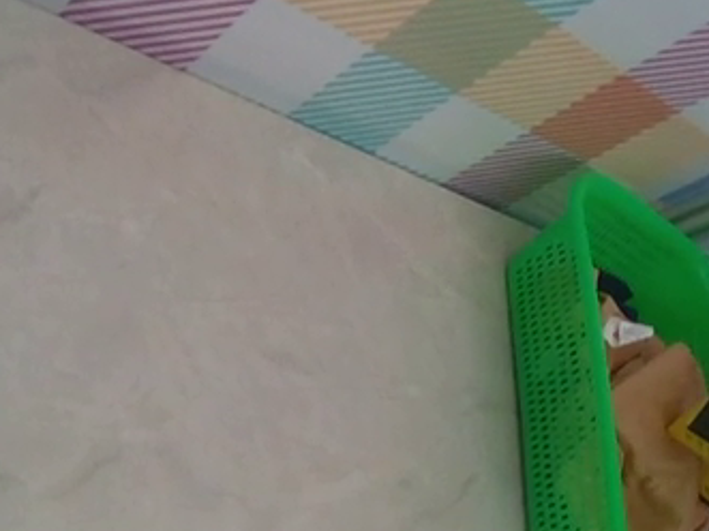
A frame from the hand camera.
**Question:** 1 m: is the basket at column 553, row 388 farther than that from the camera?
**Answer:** no

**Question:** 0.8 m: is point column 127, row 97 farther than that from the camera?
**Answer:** no

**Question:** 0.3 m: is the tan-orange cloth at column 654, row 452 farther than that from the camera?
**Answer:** yes

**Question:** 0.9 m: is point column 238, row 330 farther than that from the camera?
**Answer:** no

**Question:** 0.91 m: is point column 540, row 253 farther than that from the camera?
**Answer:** no

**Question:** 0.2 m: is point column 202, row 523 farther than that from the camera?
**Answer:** yes

